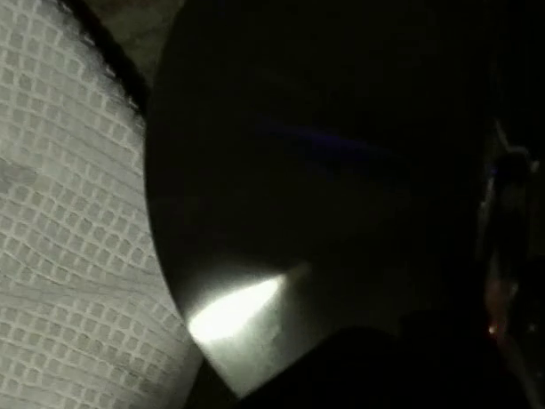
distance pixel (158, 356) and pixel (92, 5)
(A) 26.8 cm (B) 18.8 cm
A
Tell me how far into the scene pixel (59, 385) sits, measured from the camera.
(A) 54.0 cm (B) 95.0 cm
A
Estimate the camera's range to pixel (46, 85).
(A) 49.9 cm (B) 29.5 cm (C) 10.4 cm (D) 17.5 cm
A
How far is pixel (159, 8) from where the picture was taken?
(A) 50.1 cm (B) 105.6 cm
A
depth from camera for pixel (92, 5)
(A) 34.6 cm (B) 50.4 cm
B
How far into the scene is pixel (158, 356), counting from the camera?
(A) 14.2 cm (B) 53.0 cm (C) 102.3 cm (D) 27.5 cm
B
